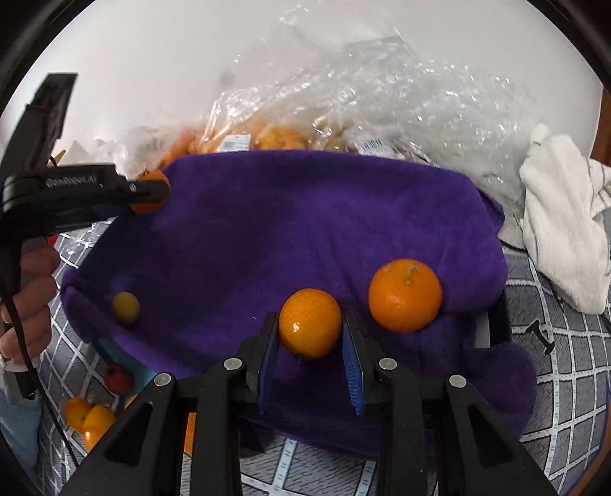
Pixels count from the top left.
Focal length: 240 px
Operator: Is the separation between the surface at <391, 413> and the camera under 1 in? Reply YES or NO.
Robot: NO
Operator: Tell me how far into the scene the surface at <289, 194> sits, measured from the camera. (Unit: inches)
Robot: 8.5
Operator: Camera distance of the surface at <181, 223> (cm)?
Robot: 20.8
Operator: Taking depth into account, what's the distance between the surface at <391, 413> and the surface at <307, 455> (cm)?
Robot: 7.2
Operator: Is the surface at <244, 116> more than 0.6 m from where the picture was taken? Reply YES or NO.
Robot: NO
